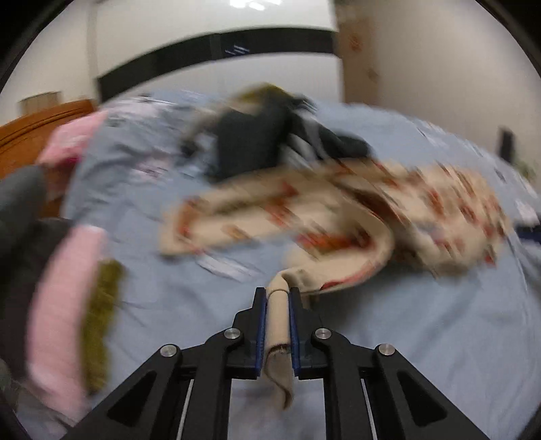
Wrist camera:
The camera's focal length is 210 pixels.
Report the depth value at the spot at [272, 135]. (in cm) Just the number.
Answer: 30.7
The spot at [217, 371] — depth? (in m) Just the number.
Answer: 0.055
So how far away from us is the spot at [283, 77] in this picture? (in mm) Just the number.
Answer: 1309
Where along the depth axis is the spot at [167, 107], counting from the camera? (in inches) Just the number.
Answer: 19.9
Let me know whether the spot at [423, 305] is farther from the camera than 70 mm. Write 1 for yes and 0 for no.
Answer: 1
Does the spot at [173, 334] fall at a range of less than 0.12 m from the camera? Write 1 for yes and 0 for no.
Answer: 0
